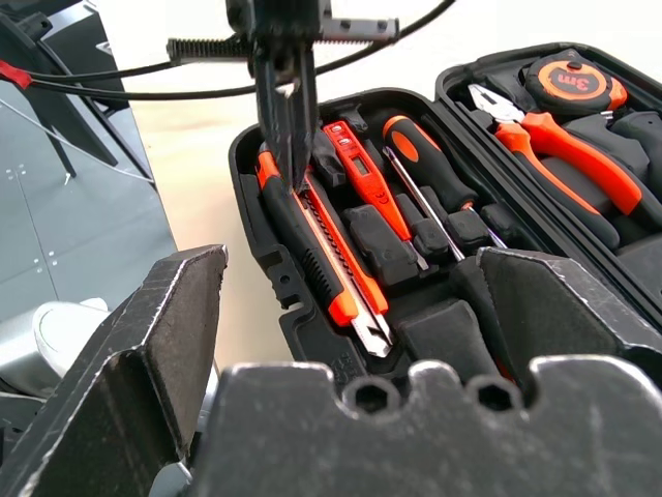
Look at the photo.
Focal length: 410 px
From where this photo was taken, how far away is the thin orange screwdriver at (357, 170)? Looks like 24.9 centimetres.
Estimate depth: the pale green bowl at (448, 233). I don't see the pale green bowl anywhere in the frame.
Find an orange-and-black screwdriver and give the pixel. (420, 166)
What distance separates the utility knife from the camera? Somewhere near 21.4 centimetres.
